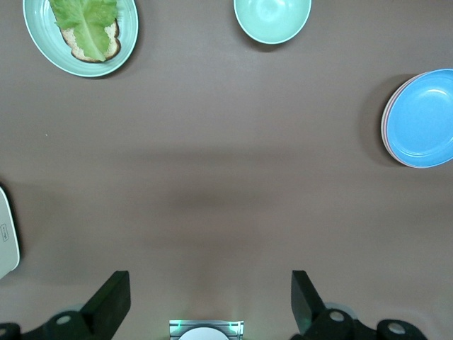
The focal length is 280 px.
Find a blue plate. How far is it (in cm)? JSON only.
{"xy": [422, 118], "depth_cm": 57.4}
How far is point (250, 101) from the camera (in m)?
0.56
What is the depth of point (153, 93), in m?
0.55
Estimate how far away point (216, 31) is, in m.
0.53
